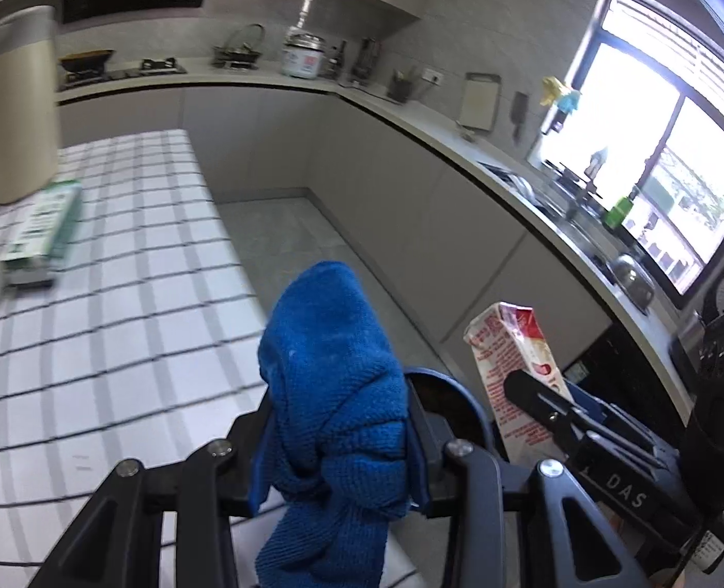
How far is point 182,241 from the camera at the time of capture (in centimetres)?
25.2

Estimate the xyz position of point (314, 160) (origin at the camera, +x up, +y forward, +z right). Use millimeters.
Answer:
(862, 1880, -293)

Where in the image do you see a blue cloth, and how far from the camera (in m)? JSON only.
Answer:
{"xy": [334, 395], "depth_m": 0.093}

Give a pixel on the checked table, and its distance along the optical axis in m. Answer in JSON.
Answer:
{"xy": [114, 358], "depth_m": 0.157}

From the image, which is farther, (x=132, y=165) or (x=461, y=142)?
(x=461, y=142)

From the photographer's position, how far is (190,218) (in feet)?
0.91

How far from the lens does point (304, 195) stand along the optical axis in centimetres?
207.1

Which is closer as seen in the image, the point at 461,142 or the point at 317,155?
the point at 461,142

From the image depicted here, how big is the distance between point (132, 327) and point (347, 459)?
0.18 meters

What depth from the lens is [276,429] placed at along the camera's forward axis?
0.299 feet

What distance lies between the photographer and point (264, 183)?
1828mm

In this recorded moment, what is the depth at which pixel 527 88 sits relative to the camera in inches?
49.17

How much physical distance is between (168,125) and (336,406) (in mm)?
1694

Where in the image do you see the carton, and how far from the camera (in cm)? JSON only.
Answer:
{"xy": [499, 350], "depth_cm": 16.7}

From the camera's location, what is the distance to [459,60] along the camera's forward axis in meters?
1.49

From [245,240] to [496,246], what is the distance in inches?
49.06

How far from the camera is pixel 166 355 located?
0.575 ft

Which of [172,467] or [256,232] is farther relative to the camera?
[256,232]

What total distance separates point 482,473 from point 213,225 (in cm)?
30.2

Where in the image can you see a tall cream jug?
(19, 105)

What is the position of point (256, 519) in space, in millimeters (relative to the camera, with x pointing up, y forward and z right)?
(-120, 129, -54)
